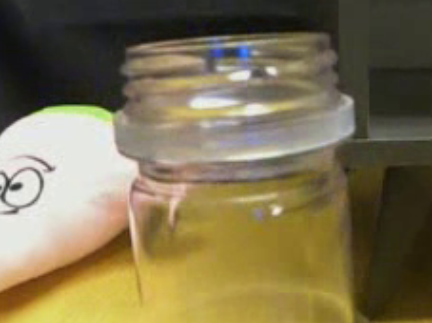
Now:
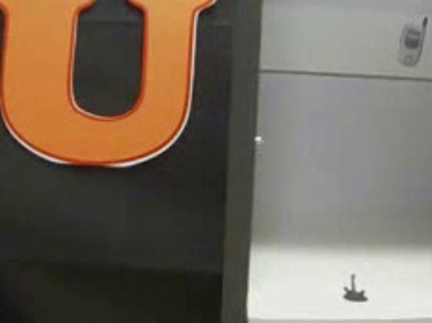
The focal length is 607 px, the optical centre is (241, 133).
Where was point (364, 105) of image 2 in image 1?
out of view
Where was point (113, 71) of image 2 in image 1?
out of view
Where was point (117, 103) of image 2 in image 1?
out of view
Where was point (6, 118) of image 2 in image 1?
out of view
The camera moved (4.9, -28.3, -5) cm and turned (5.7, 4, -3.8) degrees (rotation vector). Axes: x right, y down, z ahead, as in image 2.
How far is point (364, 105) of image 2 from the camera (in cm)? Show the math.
In image 1: out of view, so can't triangulate
Depth: about 59.2 cm
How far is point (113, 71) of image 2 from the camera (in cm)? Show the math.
In image 1: out of view, so can't triangulate
Depth: about 76.3 cm
